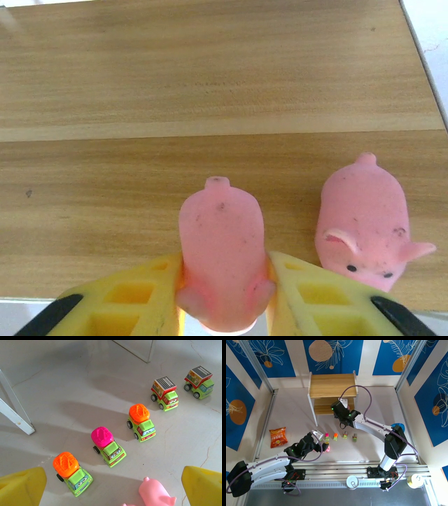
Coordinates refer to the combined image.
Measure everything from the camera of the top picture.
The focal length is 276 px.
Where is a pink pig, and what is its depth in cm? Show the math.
Position in the image: (221, 238)
Endpoints: (182, 253), (266, 255)
Size in the image = √((266 - 182)² + (255 - 253)²) = 84 px
Physical size ≈ 2.6 cm
Distance from the camera = focal length · physical size / size in the image = 276 · 2.6 / 84 = 8.5 cm
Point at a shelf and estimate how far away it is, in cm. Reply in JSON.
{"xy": [140, 105], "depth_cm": 15.4}
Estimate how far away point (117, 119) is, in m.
0.152
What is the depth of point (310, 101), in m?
0.143
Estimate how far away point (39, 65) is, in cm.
17.6
